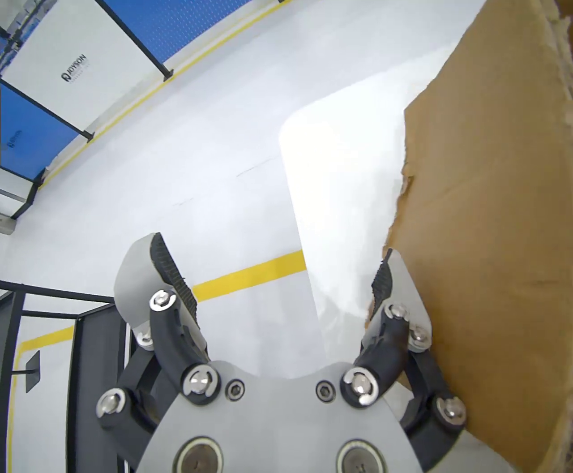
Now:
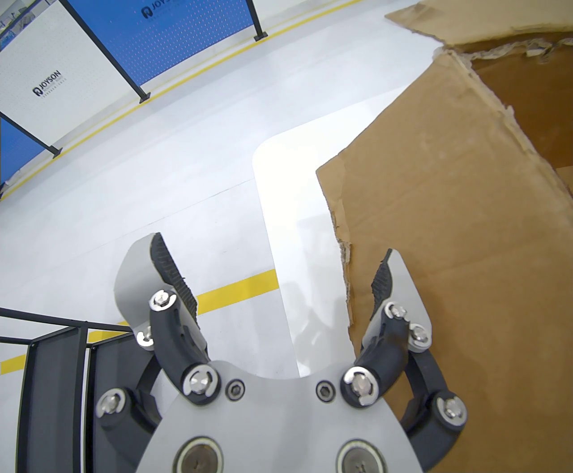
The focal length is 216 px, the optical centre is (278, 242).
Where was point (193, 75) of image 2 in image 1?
[214, 46]
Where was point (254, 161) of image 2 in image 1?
[280, 138]
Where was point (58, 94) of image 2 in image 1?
[85, 78]
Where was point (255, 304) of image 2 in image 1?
[281, 285]
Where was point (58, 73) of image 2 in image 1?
[83, 57]
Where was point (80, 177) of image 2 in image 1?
[113, 160]
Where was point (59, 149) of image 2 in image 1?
[92, 134]
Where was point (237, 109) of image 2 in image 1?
[260, 80]
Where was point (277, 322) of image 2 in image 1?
[303, 303]
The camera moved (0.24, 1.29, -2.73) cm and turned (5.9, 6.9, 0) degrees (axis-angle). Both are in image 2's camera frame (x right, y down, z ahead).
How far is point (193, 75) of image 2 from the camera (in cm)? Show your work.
Match in image 1: (214, 46)
Lens distortion: too large to triangulate
Depth by eye: about 214.6 cm
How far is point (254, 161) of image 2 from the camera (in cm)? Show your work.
Match in image 1: (280, 138)
Lens distortion: small
Without the rotation = (280, 138) rotated by (-5.9, -6.9, 0) degrees = (254, 164)
Shift in y = 164 - 161 = 3 px, too small to triangulate
Depth by eye: about 35.2 cm
